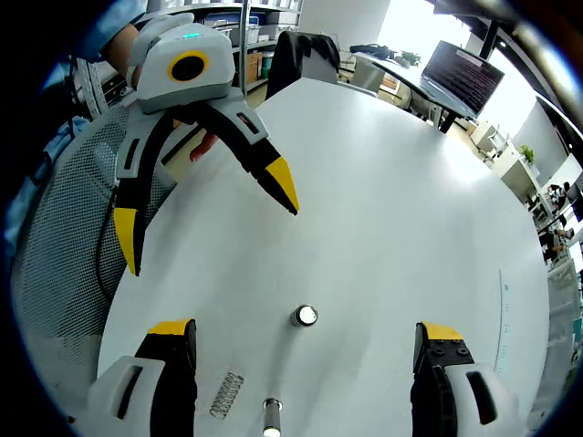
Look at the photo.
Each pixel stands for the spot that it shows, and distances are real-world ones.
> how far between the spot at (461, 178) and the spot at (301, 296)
0.445 meters.
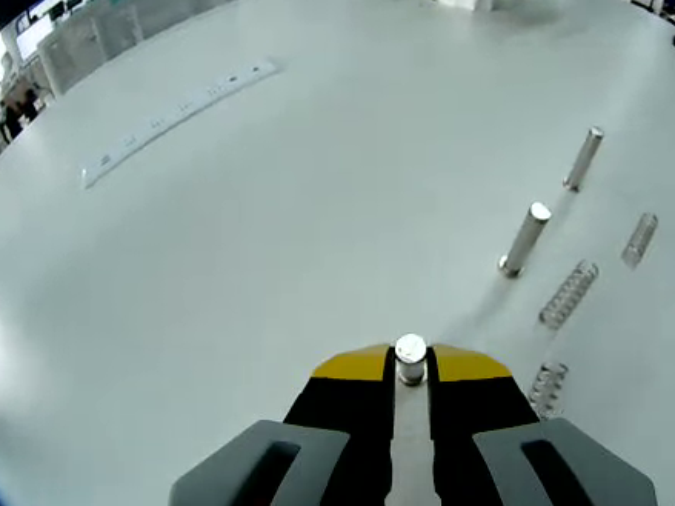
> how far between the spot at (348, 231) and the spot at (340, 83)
0.202 meters.
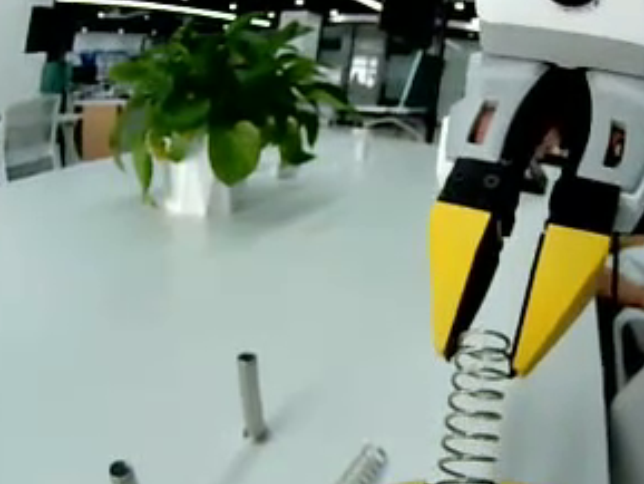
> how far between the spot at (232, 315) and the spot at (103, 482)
0.212 meters.
